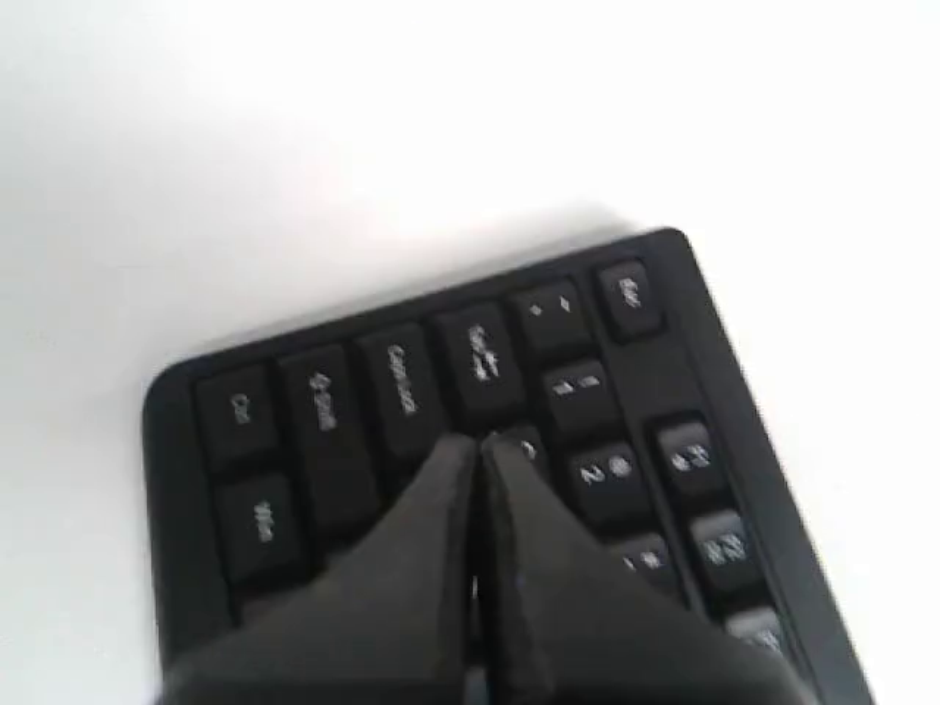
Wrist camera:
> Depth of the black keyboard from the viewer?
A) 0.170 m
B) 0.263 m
A
